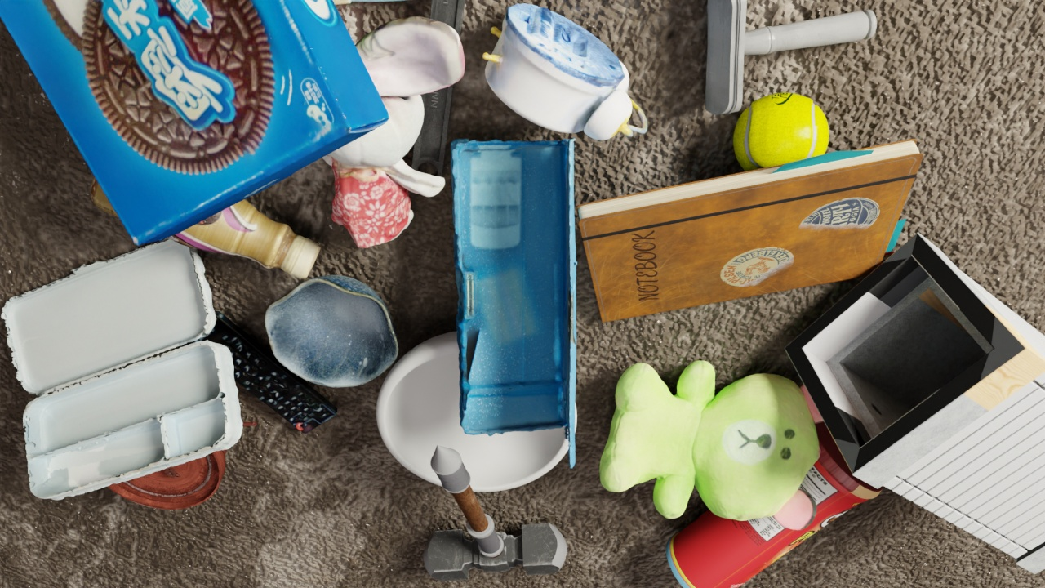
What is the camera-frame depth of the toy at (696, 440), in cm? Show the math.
Edges: (603, 450), (819, 450)
Physical span parallel to the image plane ≈ 19.7 cm
Apparent span = 819 - 603 = 216 px
Focal length ≈ 750 px
Depth = focal length * physical span / apparent span = 750 * 19.7 / 216 = 68.4 cm
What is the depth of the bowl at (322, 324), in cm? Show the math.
Edges: (265, 331), (394, 332)
Physical span parallel to the image plane ≈ 11.1 cm
Apparent span = sqrt((394 - 265)^2 + (332 - 331)^2) = 129 px
Depth = focal length * physical span / apparent span = 750 * 11.1 / 129 = 64.5 cm
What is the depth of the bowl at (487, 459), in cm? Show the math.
Edges: (400, 358), (537, 479)
Physical span parallel to the image plane ≈ 16.7 cm
Apparent span = sqrt((537 - 400)^2 + (479 - 358)^2) = 183 px
Depth = focal length * physical span / apparent span = 750 * 16.7 / 183 = 68.4 cm
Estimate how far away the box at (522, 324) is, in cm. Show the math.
Edges: (567, 139), (572, 467)
Physical span parallel to the image plane ≈ 23.9 cm
Apparent span = sqrt((572 - 567)^2 + (467 - 139)^2) = 328 px
Depth = focal length * physical span / apparent span = 750 * 23.9 / 328 = 54.6 cm
